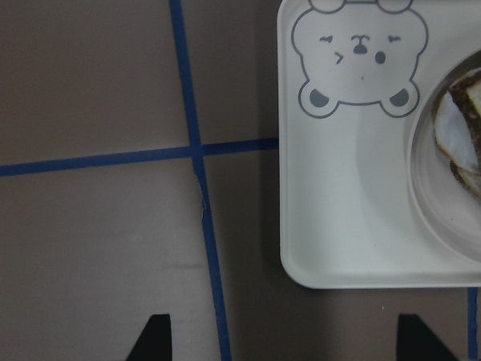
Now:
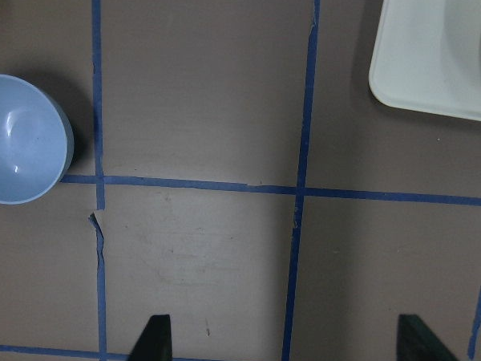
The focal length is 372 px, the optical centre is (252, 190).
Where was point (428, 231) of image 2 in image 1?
out of view
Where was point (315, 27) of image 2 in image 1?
[208, 208]
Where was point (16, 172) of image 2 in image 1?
out of view
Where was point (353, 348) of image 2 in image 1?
out of view
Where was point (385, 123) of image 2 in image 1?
[314, 301]
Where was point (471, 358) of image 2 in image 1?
out of view
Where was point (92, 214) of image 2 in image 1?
out of view
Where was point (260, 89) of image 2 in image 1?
[157, 286]
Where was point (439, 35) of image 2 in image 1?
[358, 195]
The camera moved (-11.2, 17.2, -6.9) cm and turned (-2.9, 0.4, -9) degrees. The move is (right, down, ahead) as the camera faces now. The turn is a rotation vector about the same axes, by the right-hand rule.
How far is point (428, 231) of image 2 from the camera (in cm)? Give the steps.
Same point in image 1: out of view, so can't triangulate
Estimated depth ≈ 44.9 cm
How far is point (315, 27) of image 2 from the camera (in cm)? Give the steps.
Same point in image 1: (208, 208)
Lens distortion: small
Corrected for the turn = (208, 208) rotated by (2.9, -0.4, 9) degrees = (205, 182)
Parallax in y = 182 − 27 = 155 px
Pixels from centre = 182 − 190 = -8 px
Depth = (focal length × move down − pixels from centre × move ahead) ÷ parallax = (372 × 17.2 − (-8) × (-6.9)) ÷ 155 = (6398.4 − 55.2) ÷ 155 = 6343.2 ÷ 155 = 40.9 cm
